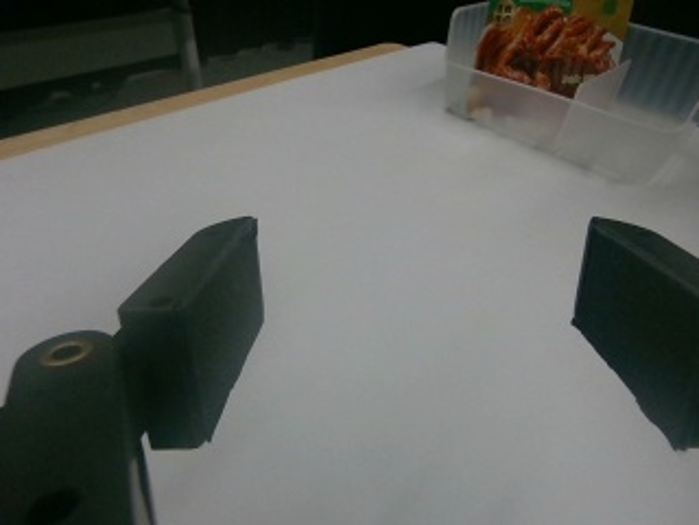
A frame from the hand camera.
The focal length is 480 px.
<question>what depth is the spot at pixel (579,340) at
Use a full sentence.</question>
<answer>The spot at pixel (579,340) is at a depth of 10.0 inches.</answer>
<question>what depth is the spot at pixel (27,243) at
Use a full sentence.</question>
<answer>The spot at pixel (27,243) is at a depth of 11.8 inches.</answer>
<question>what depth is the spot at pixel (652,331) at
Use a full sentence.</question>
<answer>The spot at pixel (652,331) is at a depth of 3.1 inches.</answer>
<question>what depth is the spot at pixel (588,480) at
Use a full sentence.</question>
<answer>The spot at pixel (588,480) is at a depth of 7.6 inches.</answer>
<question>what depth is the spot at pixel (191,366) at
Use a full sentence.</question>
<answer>The spot at pixel (191,366) is at a depth of 3.0 inches.</answer>
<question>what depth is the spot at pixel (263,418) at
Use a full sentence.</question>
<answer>The spot at pixel (263,418) is at a depth of 8.4 inches.</answer>
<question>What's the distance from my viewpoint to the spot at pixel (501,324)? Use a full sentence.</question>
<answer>The photo places the spot at pixel (501,324) at a depth of 10.3 inches.</answer>
